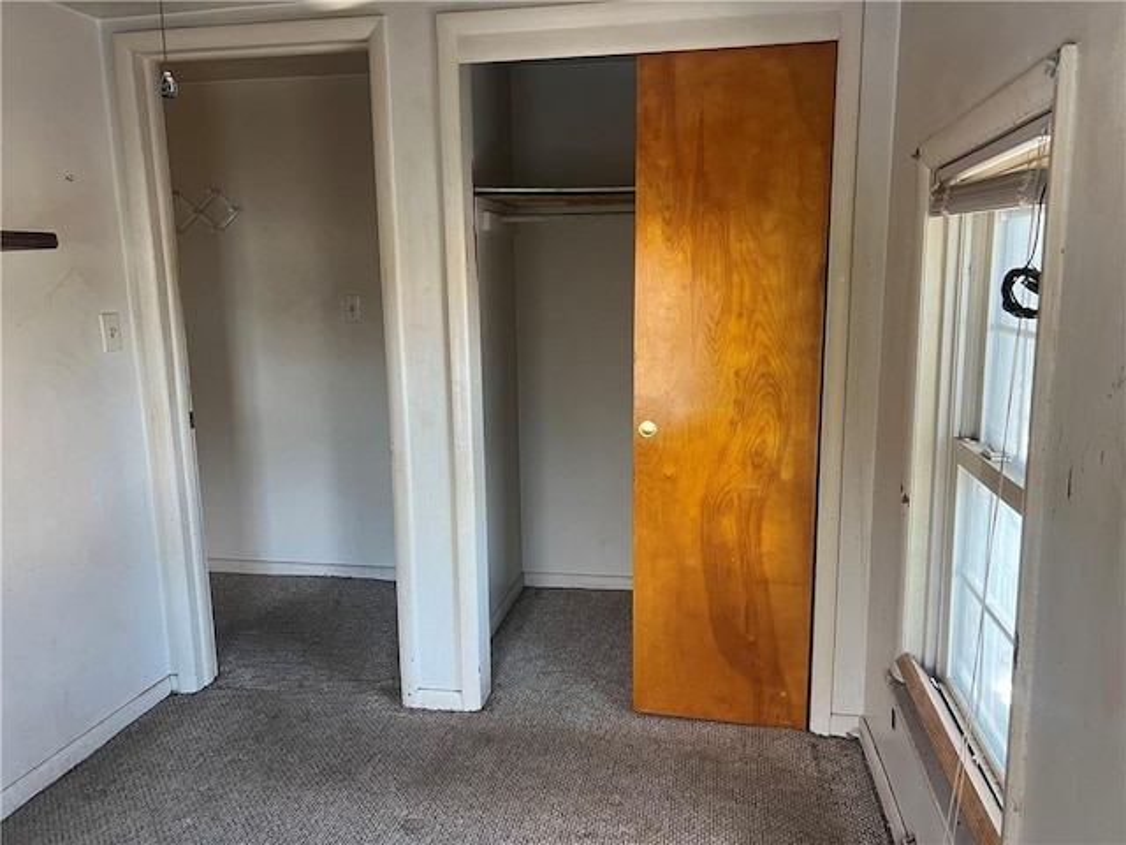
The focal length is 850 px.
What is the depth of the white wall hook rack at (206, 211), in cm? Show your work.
Edge pixels: (172, 190), (240, 212)
Real size ≈ 31.1 cm
Size in the image = √((240 − 172)² + (212 − 190)²) = 71 px
Depth = focal length × real size / size in the image = 850 × 31.1 / 71 = 372.3 cm
